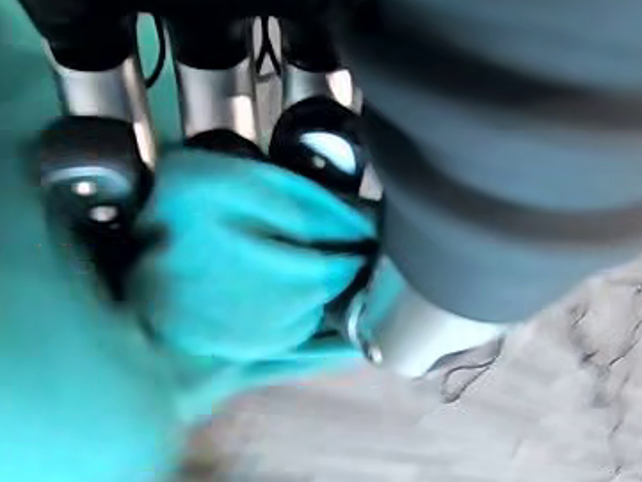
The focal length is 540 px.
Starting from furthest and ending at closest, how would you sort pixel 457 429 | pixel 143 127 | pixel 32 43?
pixel 457 429
pixel 32 43
pixel 143 127

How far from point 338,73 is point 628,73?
0.279ft

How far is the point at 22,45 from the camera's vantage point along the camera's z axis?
18.3cm

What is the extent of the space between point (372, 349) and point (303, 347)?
0.02m

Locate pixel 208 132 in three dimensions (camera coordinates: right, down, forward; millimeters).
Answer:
(-31, -29, 143)

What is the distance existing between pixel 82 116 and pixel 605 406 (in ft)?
6.08

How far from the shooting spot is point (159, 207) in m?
0.13

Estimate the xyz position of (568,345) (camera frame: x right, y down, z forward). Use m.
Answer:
(0.615, 0.262, 1.395)

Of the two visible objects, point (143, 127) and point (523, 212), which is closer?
point (523, 212)

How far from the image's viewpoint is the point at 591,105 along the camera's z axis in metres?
0.07

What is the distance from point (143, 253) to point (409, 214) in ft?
0.24

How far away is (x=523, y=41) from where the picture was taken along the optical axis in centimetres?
6.3

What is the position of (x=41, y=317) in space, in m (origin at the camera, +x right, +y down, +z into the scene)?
(-0.069, 0.019, 0.128)

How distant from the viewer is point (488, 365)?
1170mm

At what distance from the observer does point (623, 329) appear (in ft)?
5.24

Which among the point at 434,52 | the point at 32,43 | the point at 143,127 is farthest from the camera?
the point at 32,43

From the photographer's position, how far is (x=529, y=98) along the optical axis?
0.07 metres

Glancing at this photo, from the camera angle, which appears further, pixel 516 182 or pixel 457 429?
pixel 457 429

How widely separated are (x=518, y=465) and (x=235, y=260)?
57.58 inches

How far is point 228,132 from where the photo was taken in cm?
14.3

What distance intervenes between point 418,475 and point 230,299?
109.6 cm

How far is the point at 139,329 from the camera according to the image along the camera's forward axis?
135 millimetres

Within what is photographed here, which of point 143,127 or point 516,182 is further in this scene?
point 143,127
